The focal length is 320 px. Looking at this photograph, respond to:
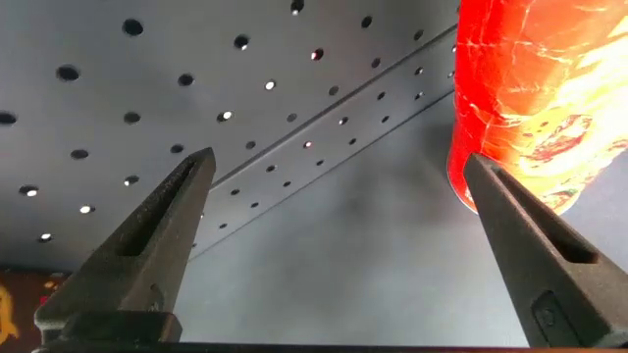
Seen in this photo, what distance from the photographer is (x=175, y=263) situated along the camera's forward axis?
92 millimetres

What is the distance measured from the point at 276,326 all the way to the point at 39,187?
13.0 cm

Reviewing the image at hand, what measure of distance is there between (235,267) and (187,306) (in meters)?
0.04

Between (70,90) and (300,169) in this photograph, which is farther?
(300,169)

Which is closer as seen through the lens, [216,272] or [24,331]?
[24,331]

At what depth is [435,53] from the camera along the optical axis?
0.18 metres

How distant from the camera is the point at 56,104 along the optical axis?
0.338 ft

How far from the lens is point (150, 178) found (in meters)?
0.15

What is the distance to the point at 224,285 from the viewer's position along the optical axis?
0.20 meters

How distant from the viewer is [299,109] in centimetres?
16.0

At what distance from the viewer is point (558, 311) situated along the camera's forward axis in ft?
0.25

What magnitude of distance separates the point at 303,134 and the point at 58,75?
10.8cm

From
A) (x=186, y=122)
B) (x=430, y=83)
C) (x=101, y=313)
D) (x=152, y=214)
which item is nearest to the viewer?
(x=101, y=313)

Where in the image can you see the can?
(540, 88)

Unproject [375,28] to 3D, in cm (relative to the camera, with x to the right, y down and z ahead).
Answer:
(2.8, -6.9, 14.4)

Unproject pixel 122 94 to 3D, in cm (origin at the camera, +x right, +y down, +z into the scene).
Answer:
(-6.7, -3.0, 11.1)

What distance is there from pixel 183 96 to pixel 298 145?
0.239 ft

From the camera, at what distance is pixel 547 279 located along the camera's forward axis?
0.08 metres
